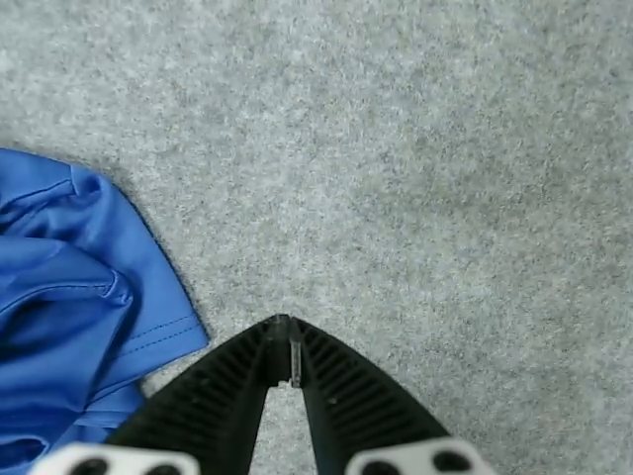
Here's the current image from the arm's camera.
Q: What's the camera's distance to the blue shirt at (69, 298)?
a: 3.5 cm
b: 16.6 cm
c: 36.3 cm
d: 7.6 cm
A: b: 16.6 cm
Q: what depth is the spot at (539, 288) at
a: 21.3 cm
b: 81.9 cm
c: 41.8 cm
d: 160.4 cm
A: a: 21.3 cm
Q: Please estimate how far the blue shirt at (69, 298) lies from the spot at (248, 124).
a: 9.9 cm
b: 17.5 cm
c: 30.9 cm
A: a: 9.9 cm
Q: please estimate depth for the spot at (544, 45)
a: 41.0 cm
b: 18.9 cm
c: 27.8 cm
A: b: 18.9 cm
